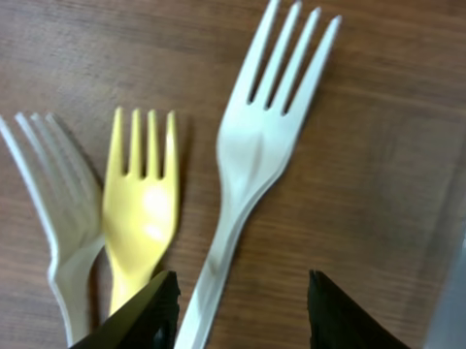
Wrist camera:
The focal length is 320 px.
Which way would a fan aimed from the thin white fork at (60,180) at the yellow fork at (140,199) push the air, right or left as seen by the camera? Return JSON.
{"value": "right"}
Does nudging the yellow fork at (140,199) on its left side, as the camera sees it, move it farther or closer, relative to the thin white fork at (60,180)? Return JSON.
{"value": "farther"}
